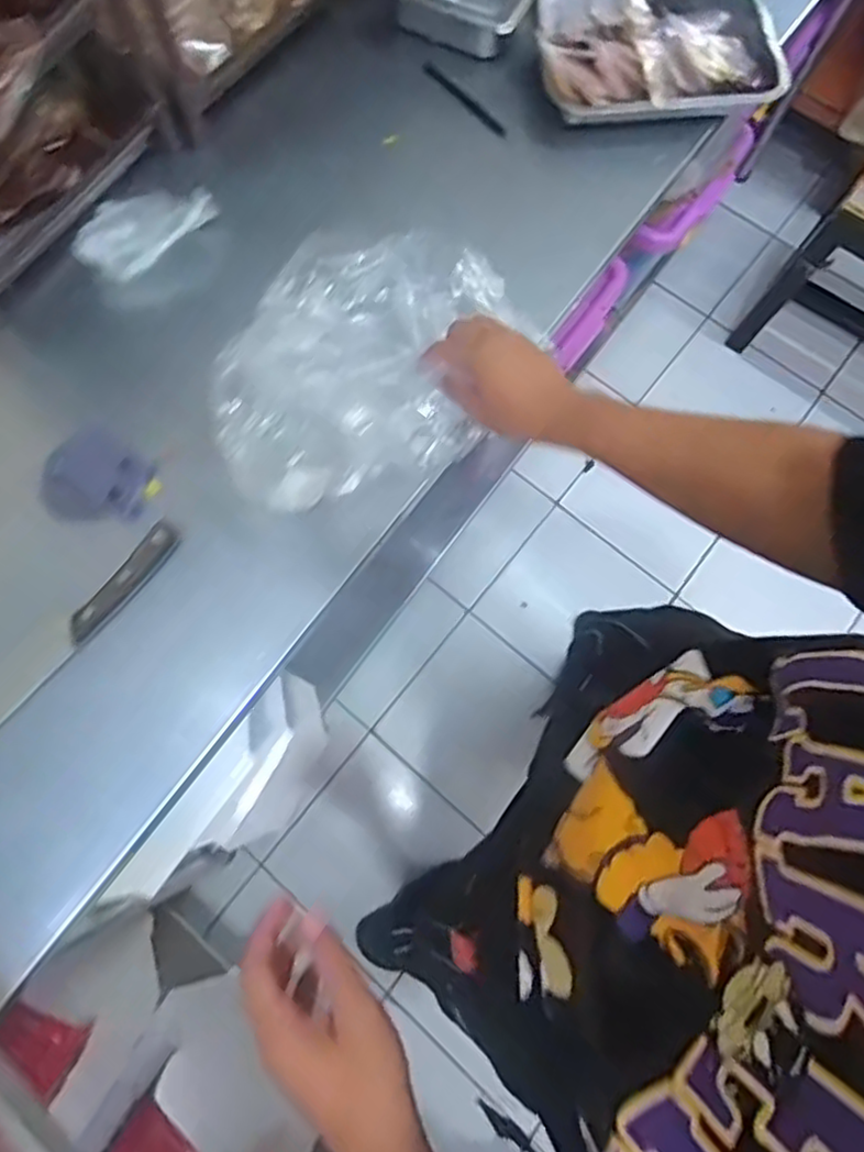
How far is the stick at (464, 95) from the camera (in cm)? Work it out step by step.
Opposite edges: (424, 63), (506, 136)
Physical size ≈ 12.0 cm
Size in the image = sqrt((506 - 424)^2 + (136 - 63)^2) = 110 px
Focal length ≈ 720 px
Distance = focal length * physical size / size in the image = 720 * 12.0 / 110 = 78.5 cm
